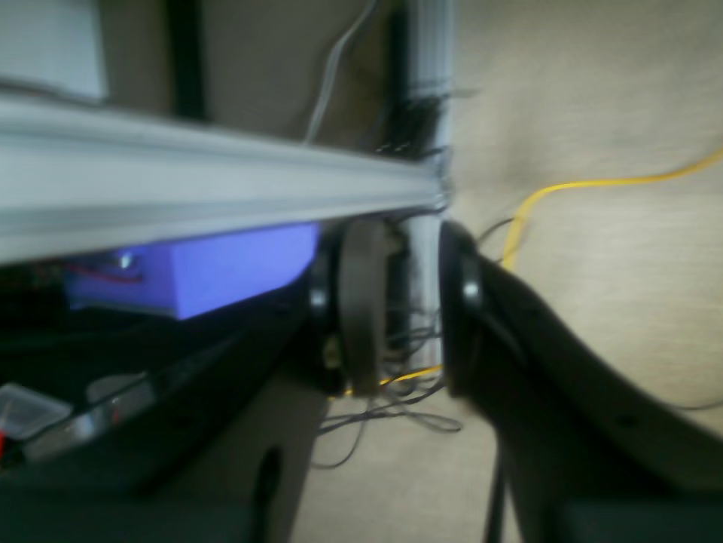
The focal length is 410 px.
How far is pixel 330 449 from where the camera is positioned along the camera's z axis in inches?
41.98

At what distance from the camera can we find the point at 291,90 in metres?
0.894

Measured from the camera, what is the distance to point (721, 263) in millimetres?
661

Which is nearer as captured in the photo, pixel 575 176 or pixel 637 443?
pixel 637 443

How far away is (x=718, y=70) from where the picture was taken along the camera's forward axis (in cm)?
61.6

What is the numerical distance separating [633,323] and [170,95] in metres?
1.124

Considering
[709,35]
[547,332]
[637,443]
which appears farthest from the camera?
[709,35]

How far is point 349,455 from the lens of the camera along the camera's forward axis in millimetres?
1046

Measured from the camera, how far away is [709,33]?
2.008ft

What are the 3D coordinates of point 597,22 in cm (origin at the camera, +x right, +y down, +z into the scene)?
(41.1, -43.5, 67.4)

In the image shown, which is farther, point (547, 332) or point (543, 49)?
point (543, 49)

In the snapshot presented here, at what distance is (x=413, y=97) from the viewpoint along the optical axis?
772 mm

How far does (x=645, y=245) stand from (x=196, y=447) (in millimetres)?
850

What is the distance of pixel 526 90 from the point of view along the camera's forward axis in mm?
740

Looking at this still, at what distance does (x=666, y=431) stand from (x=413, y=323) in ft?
2.653

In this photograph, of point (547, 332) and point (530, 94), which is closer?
point (547, 332)

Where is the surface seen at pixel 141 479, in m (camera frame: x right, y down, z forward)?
(-0.025, 0.024, 0.050)

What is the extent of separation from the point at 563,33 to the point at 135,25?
94.8 centimetres

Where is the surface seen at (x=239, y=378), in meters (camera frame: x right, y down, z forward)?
(-0.020, 0.018, 0.071)

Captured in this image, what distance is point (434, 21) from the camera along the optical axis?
75.2 centimetres

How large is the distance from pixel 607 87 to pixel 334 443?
98.4 cm

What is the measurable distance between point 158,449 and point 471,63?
86.2 centimetres

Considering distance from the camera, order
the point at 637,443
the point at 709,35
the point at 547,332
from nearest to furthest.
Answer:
the point at 637,443 → the point at 547,332 → the point at 709,35
